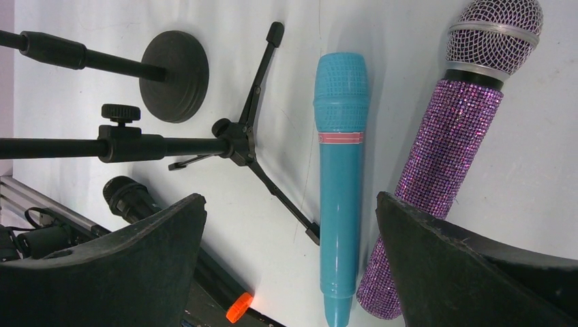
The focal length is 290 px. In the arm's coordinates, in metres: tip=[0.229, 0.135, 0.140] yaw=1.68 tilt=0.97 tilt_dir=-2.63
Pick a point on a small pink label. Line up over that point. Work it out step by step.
Small pink label: at (328, 137)
Going straight down, the gripper lands at: (352, 183)
Gap right in the picture ~ -0.016 m
Gap up in the picture ~ 0.036 m
Picture right, in the arm's axes = (cos(yaw), sin(yaw)) = (cos(1.68), sin(1.68)) = (-0.109, 0.994)
Picture up, in the arm's axes = (-sin(yaw), cos(yaw)) = (-0.994, -0.109)
Move = gap right * picture right + gap up * picture up = -0.016 * (-0.109, 0.994) + 0.036 * (-0.994, -0.109) = (-0.034, -0.020) m
New position = tip + move = (0.229, 0.135) + (-0.034, -0.020) = (0.195, 0.115) m
Distance to move = sqrt((-0.034)**2 + (-0.020)**2) = 0.039 m
Lined up before moving (within 0.02 m)? 0.039 >= 0.02, so no
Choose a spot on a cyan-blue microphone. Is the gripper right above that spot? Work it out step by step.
Cyan-blue microphone: at (342, 93)
Going straight down, the gripper lands at: (352, 183)
Gap right in the picture ~ -0.003 m
Gap up in the picture ~ 0.069 m
Picture right, in the arm's axes = (cos(yaw), sin(yaw)) = (cos(1.68), sin(1.68)) = (-0.109, 0.994)
Picture up, in the arm's axes = (-sin(yaw), cos(yaw)) = (-0.994, -0.109)
Move = gap right * picture right + gap up * picture up = -0.003 * (-0.109, 0.994) + 0.069 * (-0.994, -0.109) = (-0.068, -0.011) m
New position = tip + move = (0.229, 0.135) + (-0.068, -0.011) = (0.161, 0.124) m
Distance to move = sqrt((-0.068)**2 + (-0.011)**2) = 0.069 m
Lined up (within 0.02 m)? 0.069 >= 0.02, so no
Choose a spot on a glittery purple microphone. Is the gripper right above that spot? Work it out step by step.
Glittery purple microphone: at (494, 32)
Going straight down, the gripper lands at: (352, 183)
Gap right in the picture ~ 0.093 m
Gap up in the picture ~ 0.093 m
Picture right, in the arm's axes = (cos(yaw), sin(yaw)) = (cos(1.68), sin(1.68)) = (-0.109, 0.994)
Picture up, in the arm's axes = (-sin(yaw), cos(yaw)) = (-0.994, -0.109)
Move = gap right * picture right + gap up * picture up = 0.093 * (-0.109, 0.994) + 0.093 * (-0.994, -0.109) = (-0.103, 0.082) m
New position = tip + move = (0.229, 0.135) + (-0.103, 0.082) = (0.126, 0.217) m
Distance to move = sqrt((-0.103)**2 + 0.082**2) = 0.132 m
Lined up (within 0.02 m)? 0.132 >= 0.02, so no
